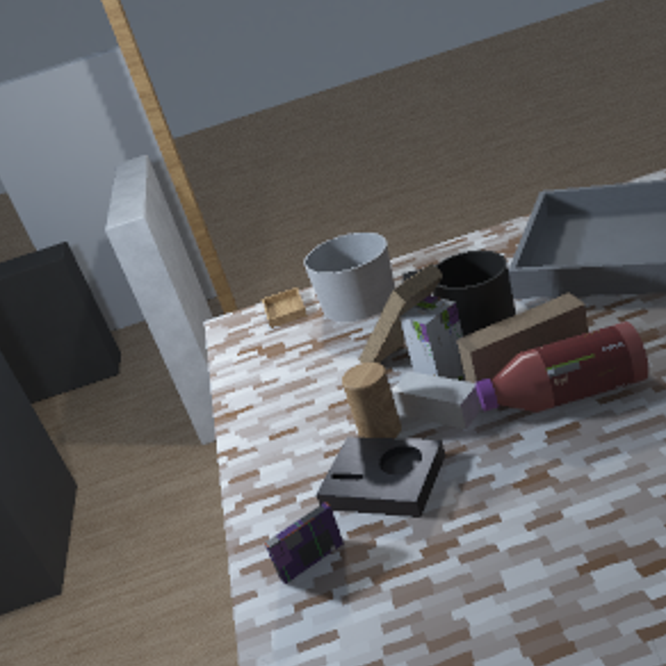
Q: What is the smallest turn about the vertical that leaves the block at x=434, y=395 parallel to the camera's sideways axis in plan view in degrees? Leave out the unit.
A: 37
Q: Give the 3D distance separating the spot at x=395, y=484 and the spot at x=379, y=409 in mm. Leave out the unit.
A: 90
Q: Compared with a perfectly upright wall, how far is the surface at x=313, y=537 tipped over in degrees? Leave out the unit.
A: 1
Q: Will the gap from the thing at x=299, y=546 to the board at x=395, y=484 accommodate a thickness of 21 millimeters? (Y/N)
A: Y.
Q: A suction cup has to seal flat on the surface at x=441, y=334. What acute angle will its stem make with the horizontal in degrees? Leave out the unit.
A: 0
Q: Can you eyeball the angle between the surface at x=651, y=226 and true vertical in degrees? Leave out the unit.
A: 90
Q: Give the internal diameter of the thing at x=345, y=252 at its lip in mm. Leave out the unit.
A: 106
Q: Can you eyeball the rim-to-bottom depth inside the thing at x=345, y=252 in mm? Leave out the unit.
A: 72
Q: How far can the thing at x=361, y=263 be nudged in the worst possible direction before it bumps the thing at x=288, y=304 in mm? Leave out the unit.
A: 21
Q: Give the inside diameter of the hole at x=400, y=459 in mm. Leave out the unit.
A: 42
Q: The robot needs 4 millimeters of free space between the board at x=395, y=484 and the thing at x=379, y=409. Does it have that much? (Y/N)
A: Y.
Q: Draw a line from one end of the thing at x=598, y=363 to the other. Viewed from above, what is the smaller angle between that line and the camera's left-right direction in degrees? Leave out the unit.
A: 7
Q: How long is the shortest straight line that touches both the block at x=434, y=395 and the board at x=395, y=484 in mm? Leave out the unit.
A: 41
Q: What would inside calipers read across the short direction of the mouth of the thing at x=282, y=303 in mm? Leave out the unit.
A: 47
